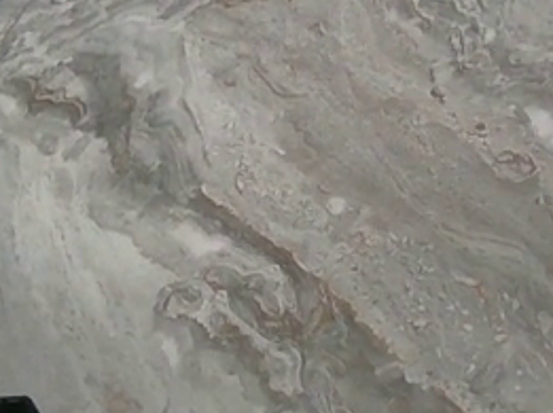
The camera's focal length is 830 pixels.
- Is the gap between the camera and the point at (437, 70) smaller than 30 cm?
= no
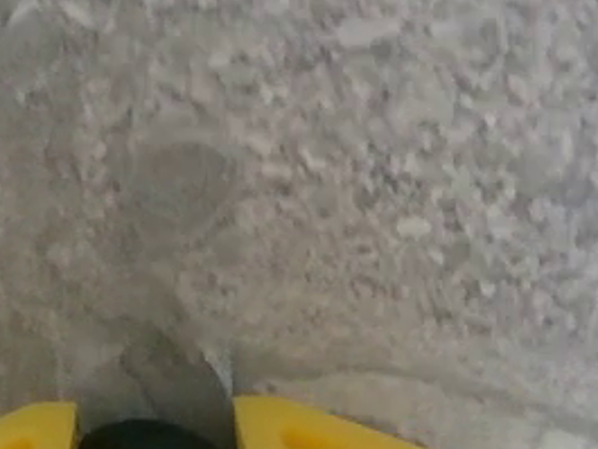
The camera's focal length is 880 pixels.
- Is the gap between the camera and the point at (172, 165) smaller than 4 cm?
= no
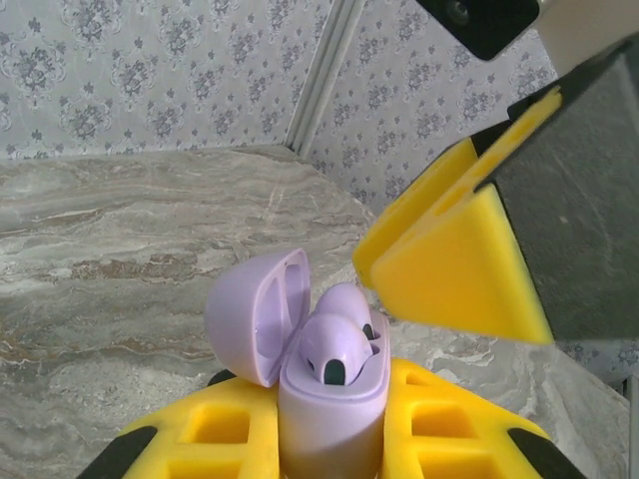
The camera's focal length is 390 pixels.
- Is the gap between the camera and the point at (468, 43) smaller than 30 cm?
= yes
